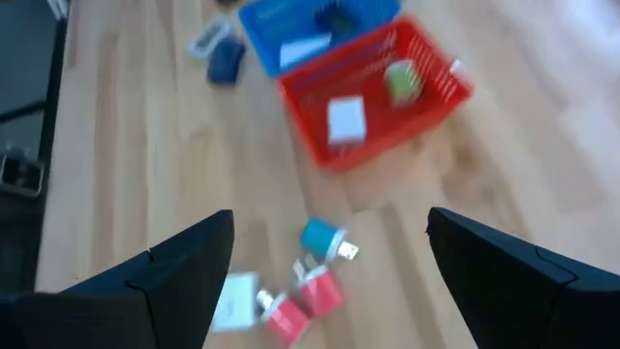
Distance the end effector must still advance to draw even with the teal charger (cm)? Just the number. 15.1
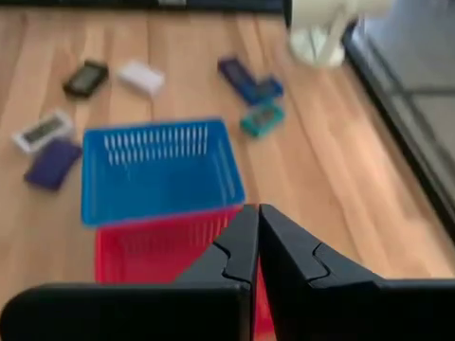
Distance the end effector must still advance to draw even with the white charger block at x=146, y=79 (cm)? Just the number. 37.1
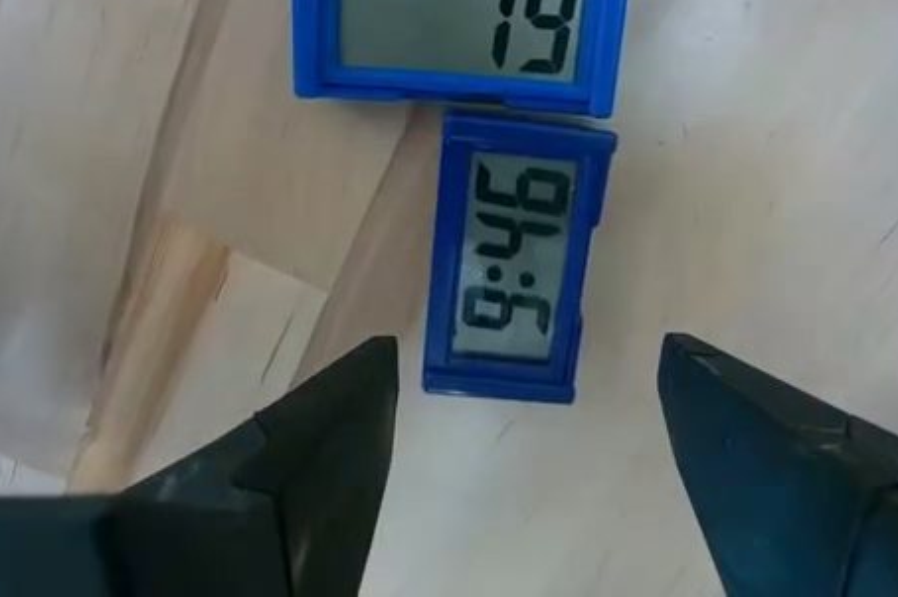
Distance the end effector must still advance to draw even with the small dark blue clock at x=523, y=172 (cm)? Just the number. 3.0
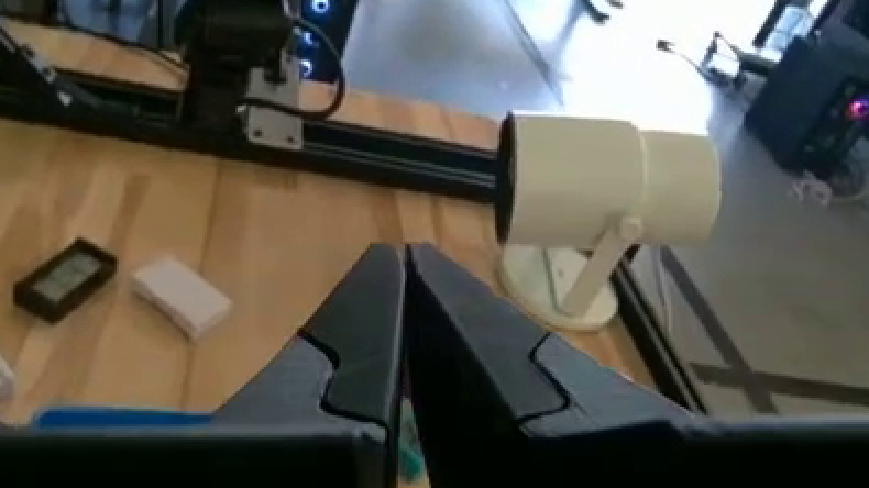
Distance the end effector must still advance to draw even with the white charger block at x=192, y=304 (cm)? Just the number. 32.5
